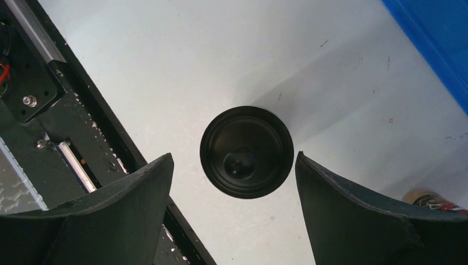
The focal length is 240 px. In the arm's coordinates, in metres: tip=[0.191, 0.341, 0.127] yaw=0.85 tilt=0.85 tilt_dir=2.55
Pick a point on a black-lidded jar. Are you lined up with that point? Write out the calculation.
Black-lidded jar: pixel (246, 152)
Spot straight below the gripper: (233, 159)
Offset right in the picture ≈ 0.008 m
Offset up in the picture ≈ 0.006 m
Picture right, in the arm's axes = (cos(yaw), sin(yaw)) = (cos(0.85), sin(0.85)) = (0.660, 0.751)
Picture up, in the arm's axes = (-sin(yaw), cos(yaw)) = (-0.751, 0.660)
Move = offset right × picture right + offset up × picture up = 0.008 × (0.660, 0.751) + 0.006 × (-0.751, 0.660) = (0.001, 0.010) m
New position = tip + move = (0.191, 0.341) + (0.001, 0.010) = (0.192, 0.351) m
Distance to move = √(0.001² + 0.010²) = 0.010 m
Lined up (within 0.02 m)? 0.010 < 0.02, so yes
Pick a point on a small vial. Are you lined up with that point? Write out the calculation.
Small vial: pixel (426, 196)
Spot straight below the gripper: (233, 159)
Offset right in the picture ≈ 0.172 m
Offset up in the picture ≈ -0.049 m
Picture right, in the arm's axes = (cos(yaw), sin(yaw)) = (cos(0.85), sin(0.85)) = (0.660, 0.751)
Picture up, in the arm's axes = (-sin(yaw), cos(yaw)) = (-0.751, 0.660)
Move = offset right × picture right + offset up × picture up = 0.172 × (0.660, 0.751) + (-0.049) × (-0.751, 0.660) = (0.150, 0.097) m
New position = tip + move = (0.191, 0.341) + (0.150, 0.097) = (0.341, 0.438) m
Distance to move = √(0.150² + 0.097²) = 0.179 m
Lined up (within 0.02 m)? 0.179 ≥ 0.02, so no
